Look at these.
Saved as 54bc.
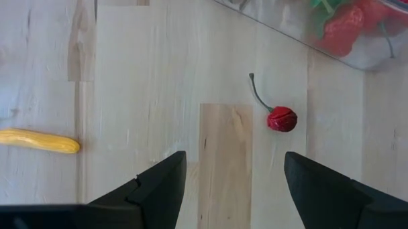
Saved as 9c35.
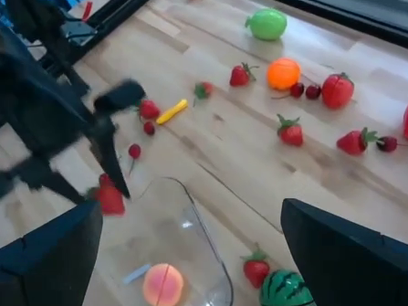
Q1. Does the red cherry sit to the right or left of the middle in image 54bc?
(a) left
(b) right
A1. b

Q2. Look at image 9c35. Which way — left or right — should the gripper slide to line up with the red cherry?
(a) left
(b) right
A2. a

